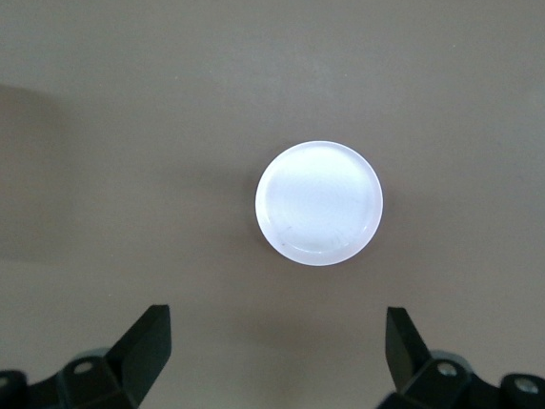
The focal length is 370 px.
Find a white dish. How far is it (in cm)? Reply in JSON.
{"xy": [319, 192], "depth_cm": 54.7}
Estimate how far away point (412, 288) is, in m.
0.577
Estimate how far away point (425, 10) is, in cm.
51.1
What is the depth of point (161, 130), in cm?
53.3
